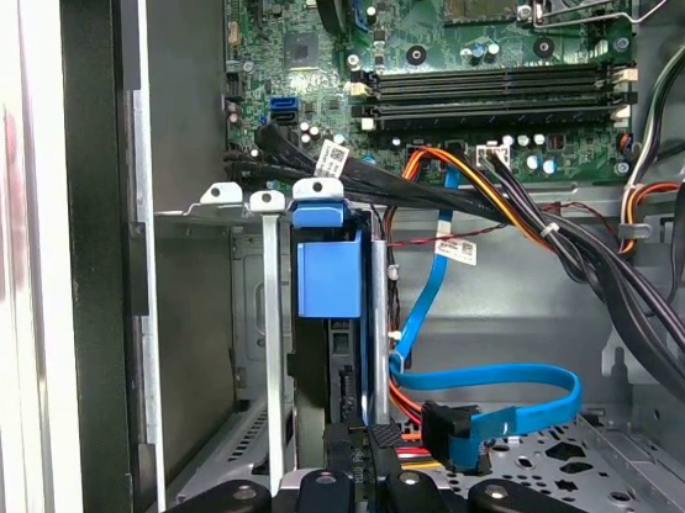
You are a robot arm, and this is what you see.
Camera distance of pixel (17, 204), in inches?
Approximately 13.7 in.

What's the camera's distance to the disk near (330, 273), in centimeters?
Approximately 16.8 cm.

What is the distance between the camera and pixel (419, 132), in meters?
Approximately 0.295 m.

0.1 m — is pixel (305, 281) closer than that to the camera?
Nope.

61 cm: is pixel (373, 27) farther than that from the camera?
Nope.

